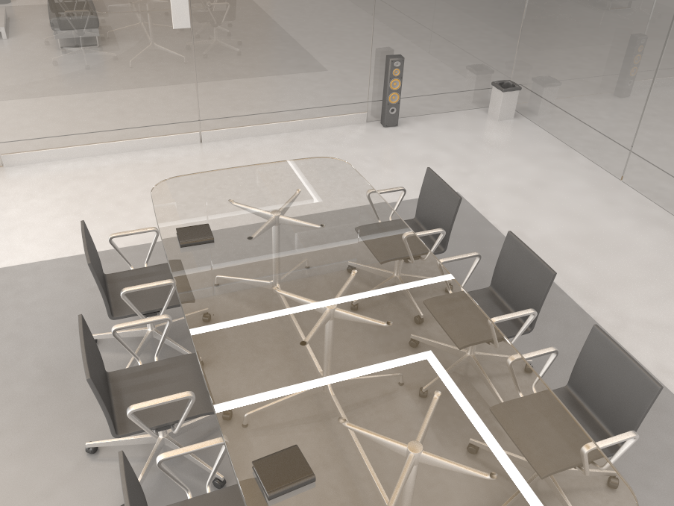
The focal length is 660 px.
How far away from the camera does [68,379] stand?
12.1 feet

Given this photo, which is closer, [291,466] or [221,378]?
[291,466]

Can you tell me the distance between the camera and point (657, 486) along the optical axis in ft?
10.7

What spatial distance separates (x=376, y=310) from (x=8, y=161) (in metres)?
4.07

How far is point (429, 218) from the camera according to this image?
4293 millimetres

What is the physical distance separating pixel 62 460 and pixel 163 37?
3707 mm

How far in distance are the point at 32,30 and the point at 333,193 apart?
9.78ft

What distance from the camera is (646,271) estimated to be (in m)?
4.82

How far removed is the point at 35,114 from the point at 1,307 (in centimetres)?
211

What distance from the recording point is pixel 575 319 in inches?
170

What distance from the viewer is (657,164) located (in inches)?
219

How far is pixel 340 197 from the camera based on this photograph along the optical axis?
4.07m

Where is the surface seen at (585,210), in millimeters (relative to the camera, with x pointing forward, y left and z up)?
(5511, -2073, 351)

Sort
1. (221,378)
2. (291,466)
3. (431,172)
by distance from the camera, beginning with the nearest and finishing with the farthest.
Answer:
(291,466) < (221,378) < (431,172)

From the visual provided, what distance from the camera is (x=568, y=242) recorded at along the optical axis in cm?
509

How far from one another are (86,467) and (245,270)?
123 cm

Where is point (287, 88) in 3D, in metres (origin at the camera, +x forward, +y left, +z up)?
(6.30, 0.47, 1.56)

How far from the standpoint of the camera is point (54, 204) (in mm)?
5243

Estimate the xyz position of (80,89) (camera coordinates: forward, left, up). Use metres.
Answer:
(5.61, 2.18, 1.38)

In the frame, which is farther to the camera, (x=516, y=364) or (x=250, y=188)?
(x=250, y=188)

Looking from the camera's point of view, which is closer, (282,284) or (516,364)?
(516,364)

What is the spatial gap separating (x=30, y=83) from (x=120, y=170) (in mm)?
973

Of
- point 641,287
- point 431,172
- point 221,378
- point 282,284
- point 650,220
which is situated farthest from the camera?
point 650,220
